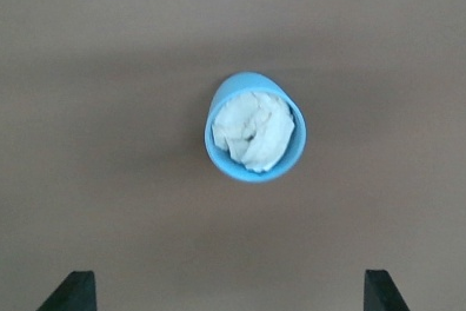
- I need the approach-axis distance from the fingertips to the cup at [247, 81]. In centimeters, please. Use a full sentence.
- The along-axis distance from the fingertips to the cup at [247, 81] works out to 22.3 centimetres.
- Would the jaws have to travel up or down in the wrist-cam image to be aimed directly at the cup at [247, 81]? Use a full sentence.
- Aiming the end effector at the cup at [247, 81] requires, in the camera image, a move up.
